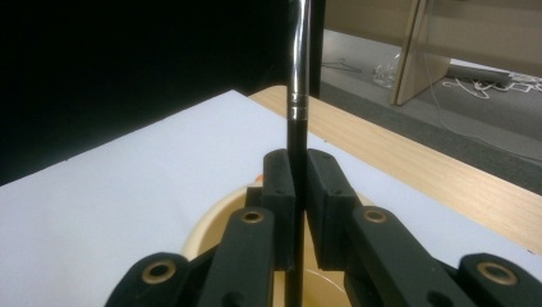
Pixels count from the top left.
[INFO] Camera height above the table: 20 cm
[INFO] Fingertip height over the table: 13 cm
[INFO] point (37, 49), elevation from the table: 7 cm
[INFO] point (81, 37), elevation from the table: 7 cm
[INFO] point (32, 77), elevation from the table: 3 cm
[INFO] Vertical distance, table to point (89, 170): 0 cm
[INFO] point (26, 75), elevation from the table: 3 cm
